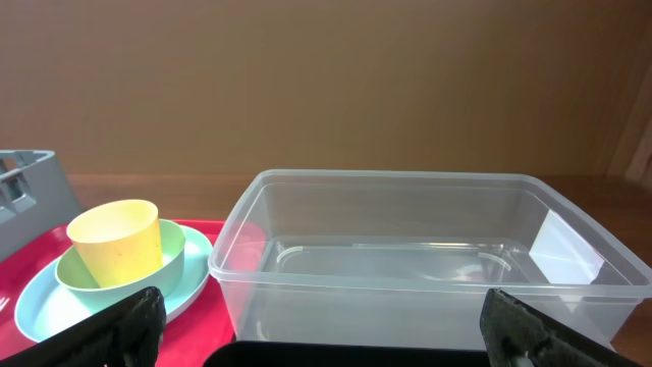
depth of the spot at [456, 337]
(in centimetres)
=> Close to 26cm.
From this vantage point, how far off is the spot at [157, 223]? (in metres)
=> Approximately 0.32m.
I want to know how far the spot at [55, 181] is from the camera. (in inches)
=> It's 18in away.
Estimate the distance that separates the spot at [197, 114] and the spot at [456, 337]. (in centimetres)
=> 53cm
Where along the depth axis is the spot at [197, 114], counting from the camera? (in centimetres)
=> 59cm.
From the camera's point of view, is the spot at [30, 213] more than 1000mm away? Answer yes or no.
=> No
